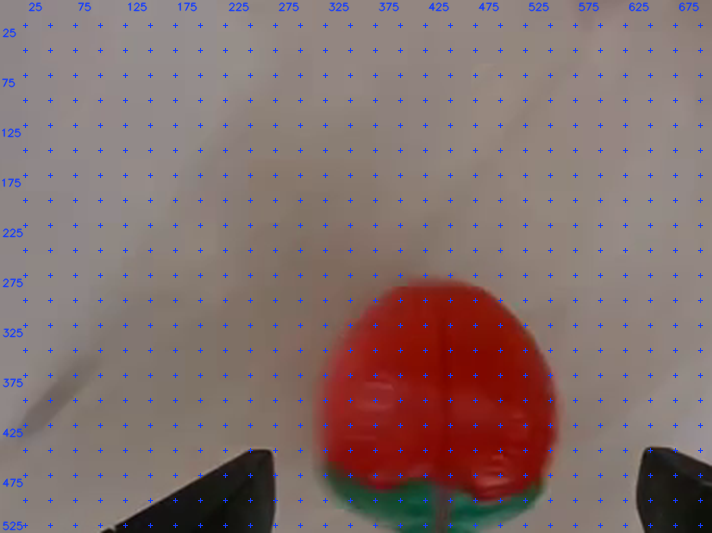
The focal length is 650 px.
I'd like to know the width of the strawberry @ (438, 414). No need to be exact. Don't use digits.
forty-four millimetres

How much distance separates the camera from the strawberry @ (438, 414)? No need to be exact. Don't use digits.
ninety-eight millimetres

